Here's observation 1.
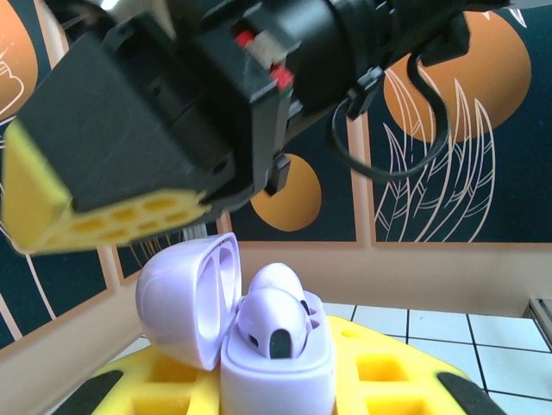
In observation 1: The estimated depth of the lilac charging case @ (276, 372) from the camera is 5.4cm.
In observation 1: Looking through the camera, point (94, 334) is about 62.8cm away.
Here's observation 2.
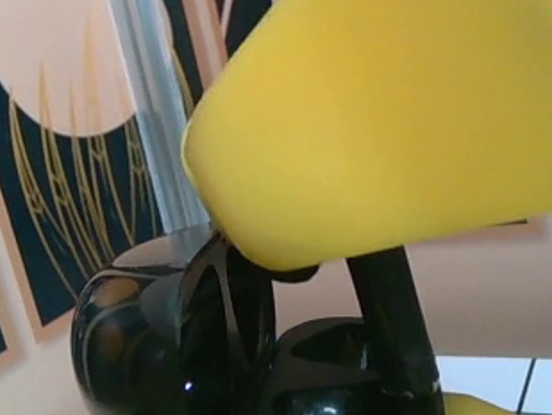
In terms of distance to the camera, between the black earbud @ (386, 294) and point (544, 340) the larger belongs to point (544, 340).
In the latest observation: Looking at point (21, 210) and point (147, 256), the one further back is point (21, 210).
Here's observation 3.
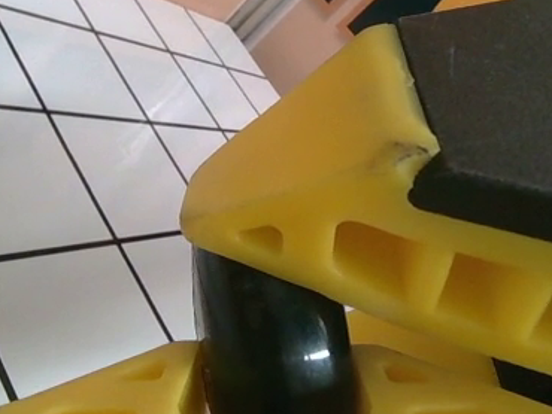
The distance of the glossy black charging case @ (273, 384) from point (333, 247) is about 1.8cm.
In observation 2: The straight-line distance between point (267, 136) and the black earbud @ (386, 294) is 2.5cm.
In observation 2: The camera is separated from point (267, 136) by 5.7cm.
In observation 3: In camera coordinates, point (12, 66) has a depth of 37.3cm.
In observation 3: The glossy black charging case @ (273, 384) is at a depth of 7.4cm.
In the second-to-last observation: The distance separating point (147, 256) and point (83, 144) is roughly 72.6cm.
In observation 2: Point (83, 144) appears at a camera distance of 77.6cm.
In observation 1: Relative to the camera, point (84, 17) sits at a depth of 14.6cm.
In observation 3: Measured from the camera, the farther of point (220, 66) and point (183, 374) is point (220, 66).
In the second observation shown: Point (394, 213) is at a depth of 5.6cm.
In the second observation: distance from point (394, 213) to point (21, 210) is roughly 69.7cm
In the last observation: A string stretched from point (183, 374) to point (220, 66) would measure 59.6cm.
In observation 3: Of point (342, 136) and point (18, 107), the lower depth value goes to point (342, 136).
